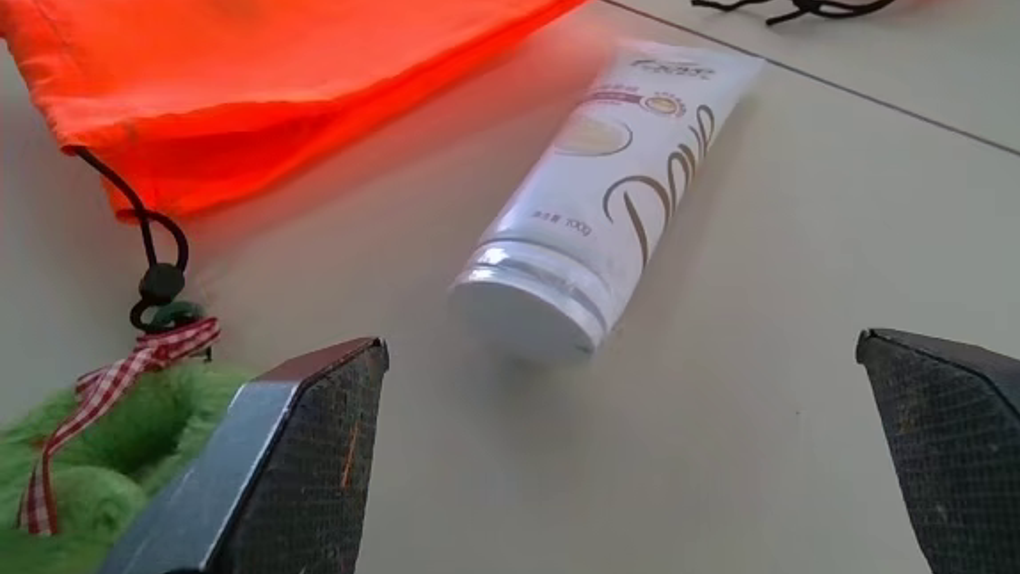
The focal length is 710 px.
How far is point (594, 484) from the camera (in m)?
0.16
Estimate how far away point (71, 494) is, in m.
0.13
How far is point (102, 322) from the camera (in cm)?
19.5
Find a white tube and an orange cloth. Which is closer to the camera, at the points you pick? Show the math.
White tube: at (546, 285), depth ~ 16.7 cm
Orange cloth: at (210, 64), depth ~ 23.5 cm
Compare the depths: 16.7 < 23.5
Closer: white tube
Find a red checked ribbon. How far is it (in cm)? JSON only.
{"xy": [100, 388], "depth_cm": 15.1}
